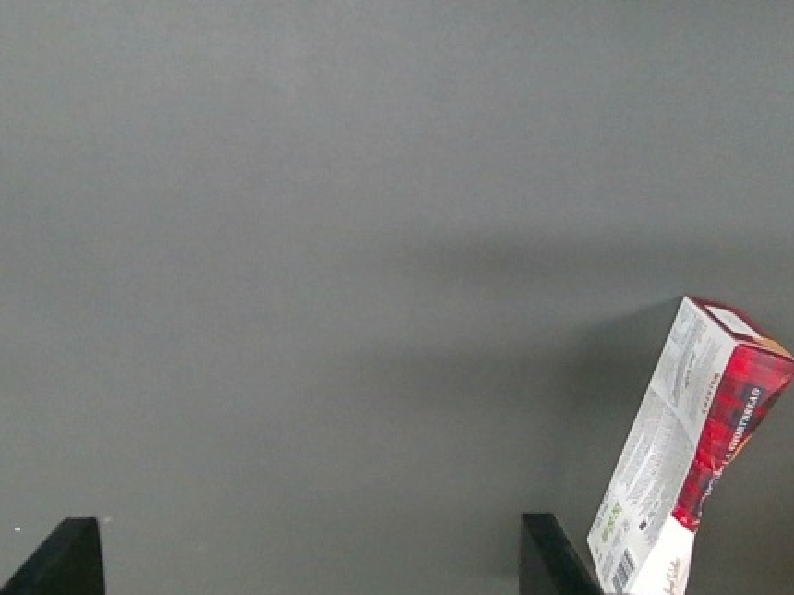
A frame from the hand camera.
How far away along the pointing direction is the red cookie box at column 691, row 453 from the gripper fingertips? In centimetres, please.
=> Depth-wise, along the approach, the red cookie box at column 691, row 453 lies in front of the fingers by 27.3 centimetres.
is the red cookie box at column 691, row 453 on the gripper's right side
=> yes
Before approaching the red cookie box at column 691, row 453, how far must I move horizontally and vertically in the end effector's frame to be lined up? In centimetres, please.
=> Aligning the claw with the red cookie box at column 691, row 453 in the gripper's frame takes 22.4 centimetres right and 9.6 centimetres down.
